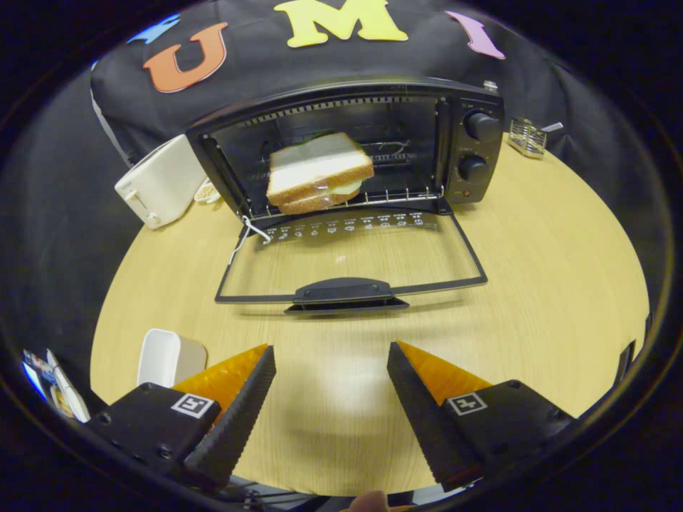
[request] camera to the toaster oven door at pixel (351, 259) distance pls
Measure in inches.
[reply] ~10.6 in
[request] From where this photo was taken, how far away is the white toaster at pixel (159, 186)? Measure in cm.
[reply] ~32.3 cm
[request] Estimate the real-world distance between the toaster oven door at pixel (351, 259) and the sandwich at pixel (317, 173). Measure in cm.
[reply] ~11.9 cm
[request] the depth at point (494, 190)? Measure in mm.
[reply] ~319 mm
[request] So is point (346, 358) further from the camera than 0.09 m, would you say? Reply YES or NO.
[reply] YES
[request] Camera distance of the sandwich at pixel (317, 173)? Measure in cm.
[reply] ~21.9 cm
